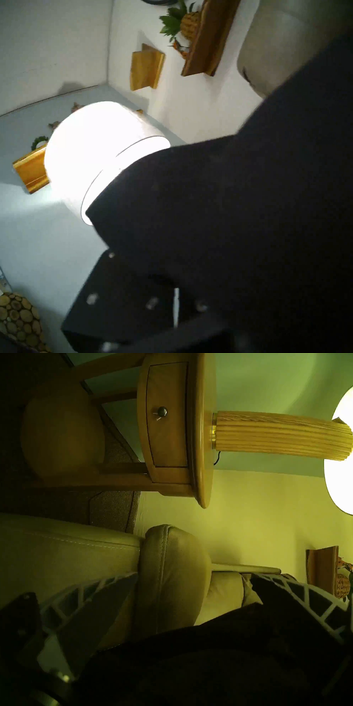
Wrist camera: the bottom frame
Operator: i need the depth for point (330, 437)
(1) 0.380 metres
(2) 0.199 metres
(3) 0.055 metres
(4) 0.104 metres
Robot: 1
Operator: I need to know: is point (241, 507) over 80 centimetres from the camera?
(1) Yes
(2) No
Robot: 1
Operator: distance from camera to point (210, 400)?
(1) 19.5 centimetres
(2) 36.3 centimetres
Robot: 2
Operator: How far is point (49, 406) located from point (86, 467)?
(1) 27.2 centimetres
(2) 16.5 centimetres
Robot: 1
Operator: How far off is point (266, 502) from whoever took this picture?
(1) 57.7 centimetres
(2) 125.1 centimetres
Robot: 2
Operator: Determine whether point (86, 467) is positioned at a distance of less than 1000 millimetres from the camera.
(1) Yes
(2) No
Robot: 1
